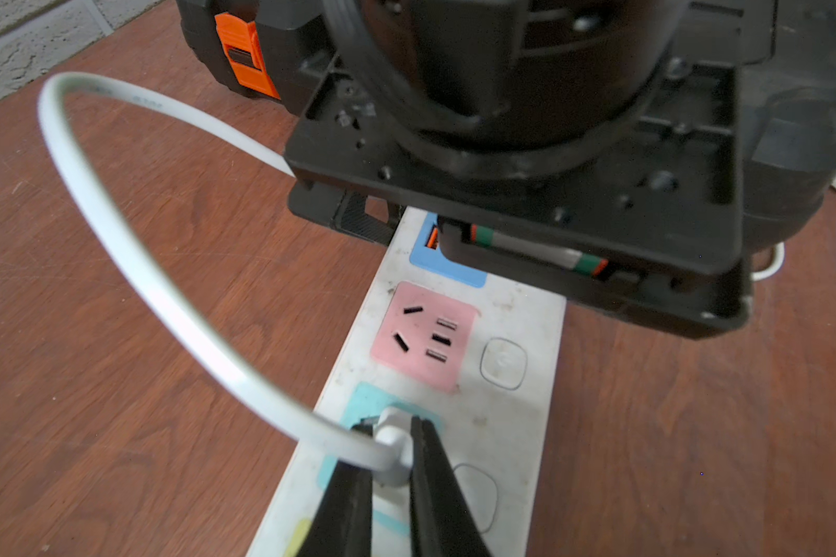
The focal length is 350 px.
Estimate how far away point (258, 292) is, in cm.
18.7
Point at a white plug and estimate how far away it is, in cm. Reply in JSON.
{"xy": [391, 434], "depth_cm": 9.0}
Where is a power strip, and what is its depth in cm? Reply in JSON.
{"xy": [489, 418], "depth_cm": 11.8}
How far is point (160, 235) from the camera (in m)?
0.215
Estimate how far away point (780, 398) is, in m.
0.138
